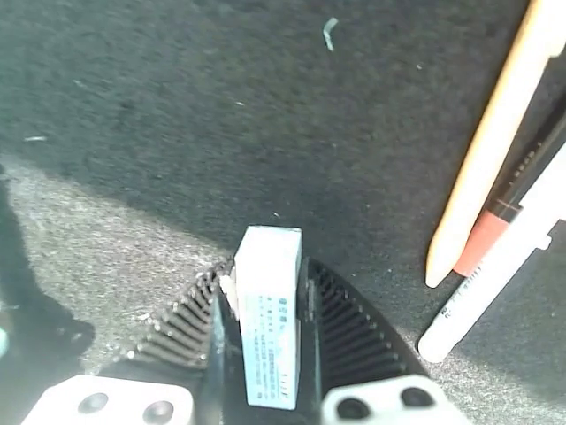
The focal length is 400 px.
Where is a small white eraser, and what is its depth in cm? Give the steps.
Pixel: (269, 336)
Endpoints: (236, 317), (296, 318)
Apparent size = sqrt((296 - 236)**2 + (318 - 317)**2) = 60 px
Physical size ~ 1.8 cm
Distance from the camera = focal length * physical size / apparent size = 400 * 1.8 / 60 = 12.0 cm
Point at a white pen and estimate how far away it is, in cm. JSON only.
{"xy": [501, 282], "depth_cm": 15.5}
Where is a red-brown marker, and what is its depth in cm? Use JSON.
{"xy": [485, 246], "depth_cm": 14.9}
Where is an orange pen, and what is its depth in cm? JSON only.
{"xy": [491, 150], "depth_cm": 13.2}
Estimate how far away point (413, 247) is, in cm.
15.4
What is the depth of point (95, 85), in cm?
13.2
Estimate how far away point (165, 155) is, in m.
0.141
